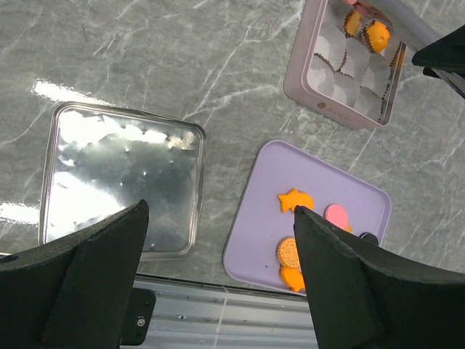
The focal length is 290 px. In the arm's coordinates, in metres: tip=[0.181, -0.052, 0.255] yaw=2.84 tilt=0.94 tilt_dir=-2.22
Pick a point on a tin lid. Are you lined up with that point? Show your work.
Tin lid: at (113, 158)
Going straight down, the gripper lands at: (148, 186)
Gap right in the image: about -0.042 m
Gap up in the image: about 0.035 m
Image right, in the arm's axes = (cos(yaw), sin(yaw)) = (cos(2.84), sin(2.84)) = (-0.955, 0.297)
Image up, in the arm's axes = (-sin(yaw), cos(yaw)) = (-0.297, -0.955)
Move = gap right * image right + gap up * image up = -0.042 * (-0.955, 0.297) + 0.035 * (-0.297, -0.955) = (0.030, -0.046) m
Target = tip + move = (0.181, -0.052) + (0.030, -0.046) = (0.211, -0.098) m
Length of the move = sqrt(0.030^2 + (-0.046)^2) = 0.055 m
Lined up (within 0.02 m)? 0.055 >= 0.02, so no
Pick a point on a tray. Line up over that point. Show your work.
Tray: at (283, 167)
Going straight down, the gripper lands at: (148, 186)
Gap right in the image: about 0.208 m
Gap up in the image: about 0.028 m
Image right, in the arm's axes = (cos(yaw), sin(yaw)) = (cos(2.84), sin(2.84)) = (-0.955, 0.297)
Image up, in the arm's axes = (-sin(yaw), cos(yaw)) = (-0.297, -0.955)
Move = gap right * image right + gap up * image up = 0.208 * (-0.955, 0.297) + 0.028 * (-0.297, -0.955) = (-0.207, 0.035) m
Target = tip + move = (0.181, -0.052) + (-0.207, 0.035) = (-0.026, -0.017) m
Length of the move = sqrt((-0.207)^2 + 0.035^2) = 0.210 m
Lined up before moving (within 0.02 m)? 0.210 >= 0.02, so no
